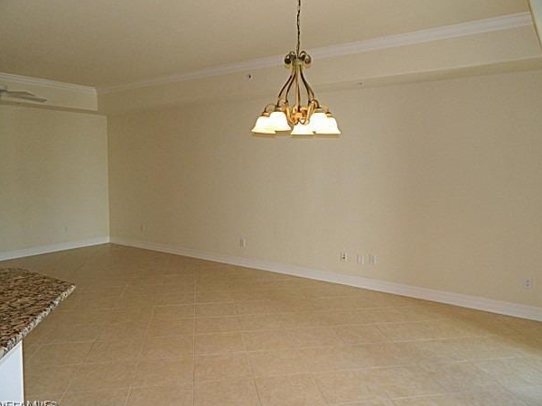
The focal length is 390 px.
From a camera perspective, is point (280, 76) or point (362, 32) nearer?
point (362, 32)

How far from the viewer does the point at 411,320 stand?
385cm

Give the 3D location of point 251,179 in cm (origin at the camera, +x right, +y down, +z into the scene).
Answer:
(-29, -34, 575)

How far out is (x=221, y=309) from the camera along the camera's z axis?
4.17 m

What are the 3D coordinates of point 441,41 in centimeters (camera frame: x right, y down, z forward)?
(166, -157, 376)

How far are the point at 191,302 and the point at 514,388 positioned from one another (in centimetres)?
310

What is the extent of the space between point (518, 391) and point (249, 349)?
1960 millimetres

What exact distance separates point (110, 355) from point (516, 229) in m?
3.97

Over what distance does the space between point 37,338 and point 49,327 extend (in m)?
0.22

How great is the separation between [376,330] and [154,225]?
4.62m

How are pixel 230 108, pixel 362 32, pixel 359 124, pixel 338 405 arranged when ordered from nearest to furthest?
pixel 338 405 → pixel 362 32 → pixel 359 124 → pixel 230 108

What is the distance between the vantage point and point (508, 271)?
3981mm

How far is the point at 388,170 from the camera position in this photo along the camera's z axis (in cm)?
460

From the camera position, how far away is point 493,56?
350 cm

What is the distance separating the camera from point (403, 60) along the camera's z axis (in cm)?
396

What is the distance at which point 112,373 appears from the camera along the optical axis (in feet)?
9.42

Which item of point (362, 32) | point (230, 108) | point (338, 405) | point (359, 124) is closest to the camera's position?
point (338, 405)

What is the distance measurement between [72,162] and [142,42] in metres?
3.74

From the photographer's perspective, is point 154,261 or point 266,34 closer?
point 266,34

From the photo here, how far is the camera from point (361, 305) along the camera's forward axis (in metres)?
4.29

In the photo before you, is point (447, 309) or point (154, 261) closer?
point (447, 309)

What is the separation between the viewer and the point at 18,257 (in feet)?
20.8

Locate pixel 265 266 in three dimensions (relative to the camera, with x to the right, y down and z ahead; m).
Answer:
(-0.09, 0.94, 5.73)
